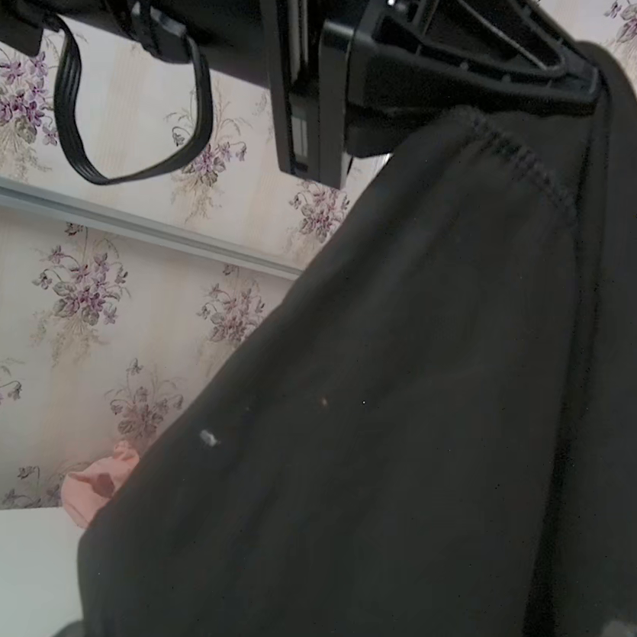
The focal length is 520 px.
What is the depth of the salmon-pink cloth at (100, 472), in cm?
74.9
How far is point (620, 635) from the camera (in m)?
0.09
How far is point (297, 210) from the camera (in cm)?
87.5
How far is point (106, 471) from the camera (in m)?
0.77
